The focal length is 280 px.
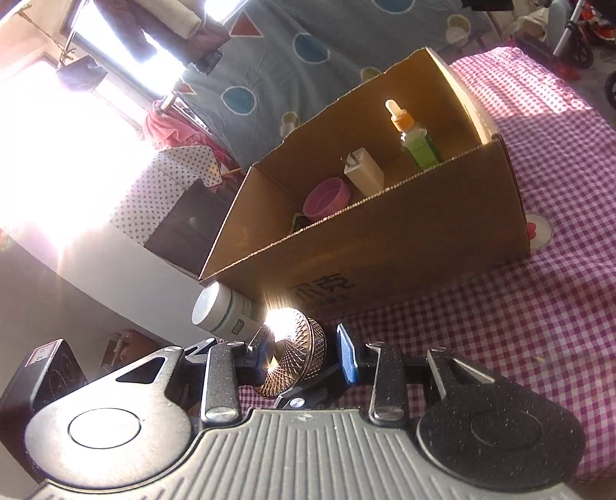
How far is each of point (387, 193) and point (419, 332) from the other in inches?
4.61

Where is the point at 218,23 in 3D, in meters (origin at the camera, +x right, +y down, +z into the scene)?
(-0.390, -1.073, 0.913)

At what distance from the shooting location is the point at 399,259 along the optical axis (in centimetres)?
20.6

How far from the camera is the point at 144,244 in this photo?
99.7 cm

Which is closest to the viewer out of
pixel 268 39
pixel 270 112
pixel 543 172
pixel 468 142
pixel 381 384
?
pixel 381 384

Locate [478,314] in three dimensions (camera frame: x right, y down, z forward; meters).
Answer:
(0.127, 0.038, 0.181)

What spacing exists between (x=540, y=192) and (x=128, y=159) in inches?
84.44

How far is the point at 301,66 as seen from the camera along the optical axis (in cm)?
121.6

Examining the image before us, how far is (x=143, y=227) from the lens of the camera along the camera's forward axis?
1004mm

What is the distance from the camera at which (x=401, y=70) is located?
0.252m

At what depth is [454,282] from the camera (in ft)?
0.688

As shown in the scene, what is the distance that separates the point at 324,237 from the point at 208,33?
1217 millimetres

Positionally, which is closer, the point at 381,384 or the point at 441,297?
the point at 381,384

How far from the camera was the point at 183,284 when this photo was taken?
1029 mm

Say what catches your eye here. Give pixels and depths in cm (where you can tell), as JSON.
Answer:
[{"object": "jar", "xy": [294, 354]}, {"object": "box", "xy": [404, 245], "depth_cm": 19.2}, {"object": "white bottle", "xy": [225, 312], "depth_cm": 24.9}, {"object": "cup", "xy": [327, 197]}]

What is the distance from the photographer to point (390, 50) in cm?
106.7

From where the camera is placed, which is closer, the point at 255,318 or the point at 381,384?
the point at 381,384

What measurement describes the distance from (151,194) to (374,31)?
125.9 centimetres
